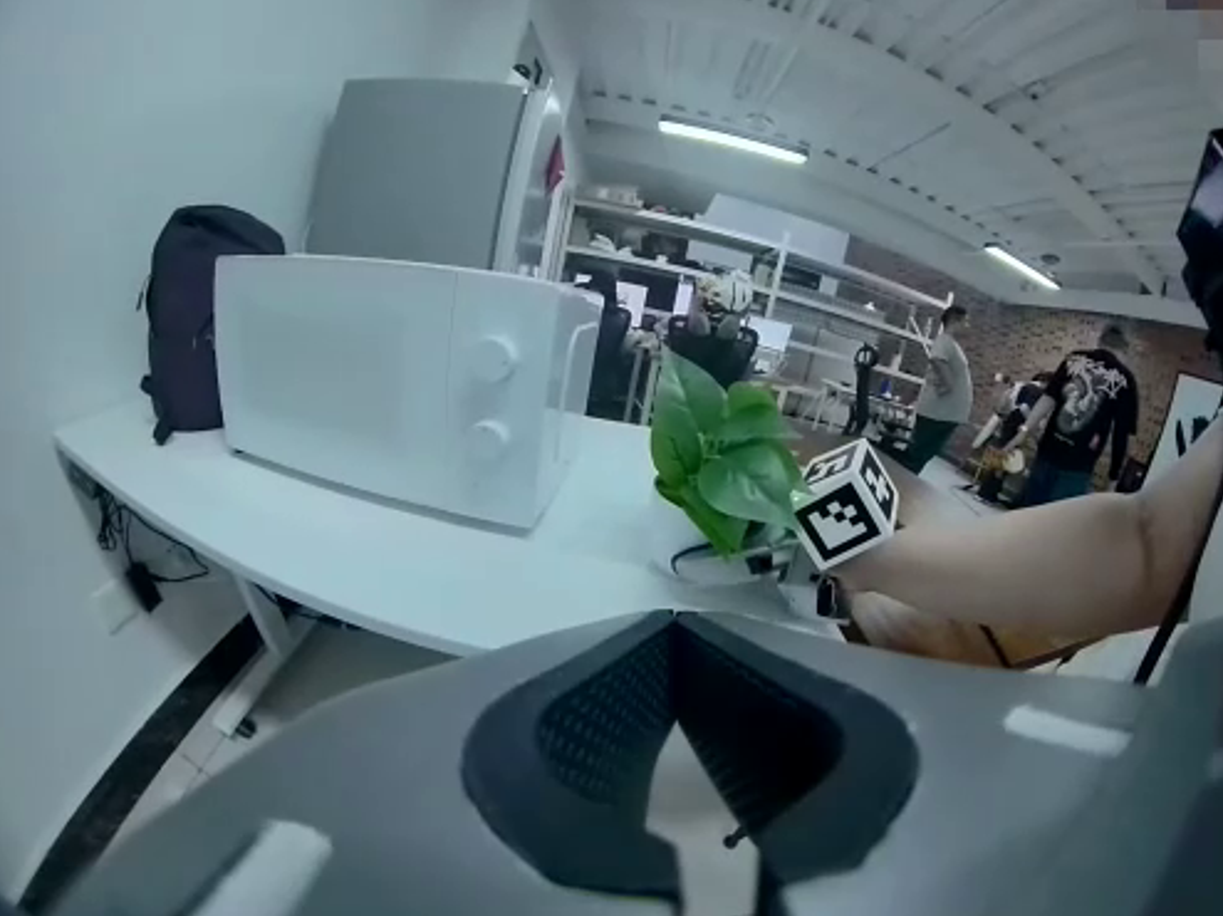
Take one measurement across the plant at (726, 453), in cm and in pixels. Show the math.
True span ≈ 12.8 cm
Opposite edges: (726, 392), (726, 555)
Span in the image = 555 − 392 = 163 px
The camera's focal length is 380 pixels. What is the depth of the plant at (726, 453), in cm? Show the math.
Depth = focal length × true span / span in the image = 380 × 12.8 / 163 = 29.8 cm
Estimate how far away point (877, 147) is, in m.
2.53
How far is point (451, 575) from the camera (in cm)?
29.2
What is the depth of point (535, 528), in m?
0.39
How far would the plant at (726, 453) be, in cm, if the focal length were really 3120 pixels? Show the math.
Depth = focal length × true span / span in the image = 3120 × 12.8 / 163 = 245.0 cm
